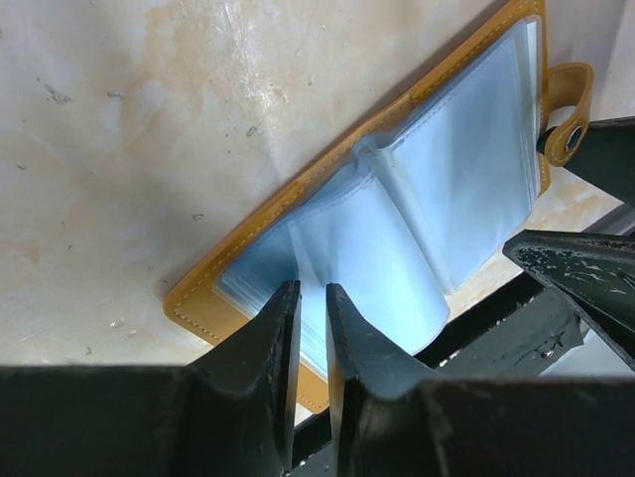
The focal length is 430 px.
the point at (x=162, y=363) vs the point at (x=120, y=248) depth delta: 2.9cm
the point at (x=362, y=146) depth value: 13.6cm
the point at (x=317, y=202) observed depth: 13.5cm
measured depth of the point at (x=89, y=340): 12.4cm
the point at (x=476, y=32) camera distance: 13.9cm
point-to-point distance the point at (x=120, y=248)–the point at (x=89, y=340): 3.2cm
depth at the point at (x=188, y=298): 13.2cm
